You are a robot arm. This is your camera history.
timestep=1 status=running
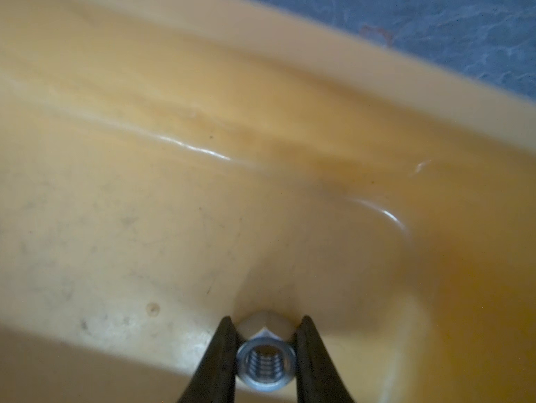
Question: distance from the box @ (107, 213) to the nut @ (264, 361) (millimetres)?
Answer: 81 mm

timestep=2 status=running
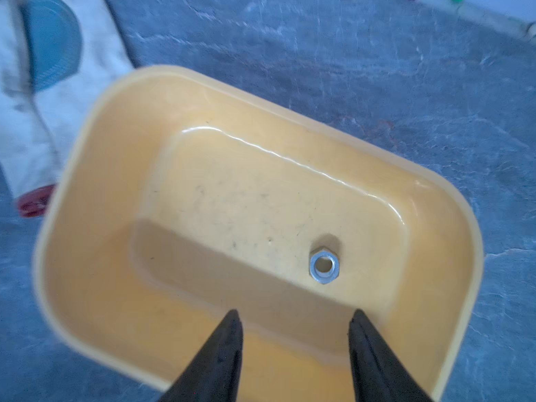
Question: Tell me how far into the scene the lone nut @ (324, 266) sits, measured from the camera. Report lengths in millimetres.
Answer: 183 mm

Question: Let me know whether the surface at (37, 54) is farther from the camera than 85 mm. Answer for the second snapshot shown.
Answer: yes

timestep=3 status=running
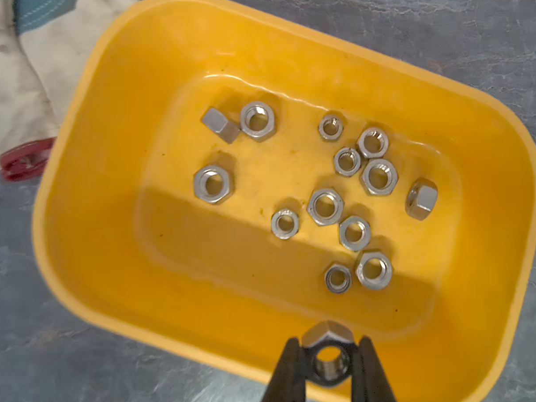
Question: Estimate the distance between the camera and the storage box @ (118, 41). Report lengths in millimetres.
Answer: 172 mm

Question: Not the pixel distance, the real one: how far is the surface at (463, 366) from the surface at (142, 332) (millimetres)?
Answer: 169 mm

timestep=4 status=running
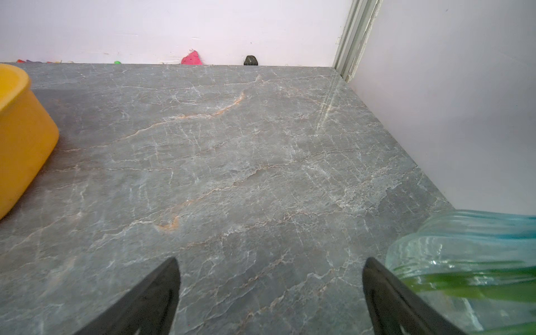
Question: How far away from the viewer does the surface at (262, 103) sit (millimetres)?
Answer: 309 mm

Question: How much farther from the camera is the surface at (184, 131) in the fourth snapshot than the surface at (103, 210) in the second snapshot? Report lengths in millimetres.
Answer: 72 mm

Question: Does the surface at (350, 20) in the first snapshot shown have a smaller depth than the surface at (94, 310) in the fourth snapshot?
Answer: yes

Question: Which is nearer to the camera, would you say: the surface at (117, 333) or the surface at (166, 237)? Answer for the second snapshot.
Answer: the surface at (117, 333)

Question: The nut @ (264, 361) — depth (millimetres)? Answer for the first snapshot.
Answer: 92 mm

